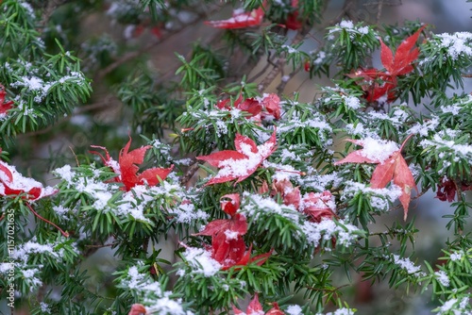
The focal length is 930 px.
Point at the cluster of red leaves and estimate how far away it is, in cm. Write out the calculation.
Location: (387, 172)
Edge pixels: (347, 140), (417, 190)
Span in the image = √((417 - 347)² + (190 - 140)²) = 86 px
Real span ≈ 5.7 cm
Distance from the camera = focal length · real span / span in the image = 930 · 5.7 / 86 = 61.6 cm
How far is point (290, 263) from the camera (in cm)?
61.7
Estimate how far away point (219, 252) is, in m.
0.601
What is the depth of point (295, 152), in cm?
63.9
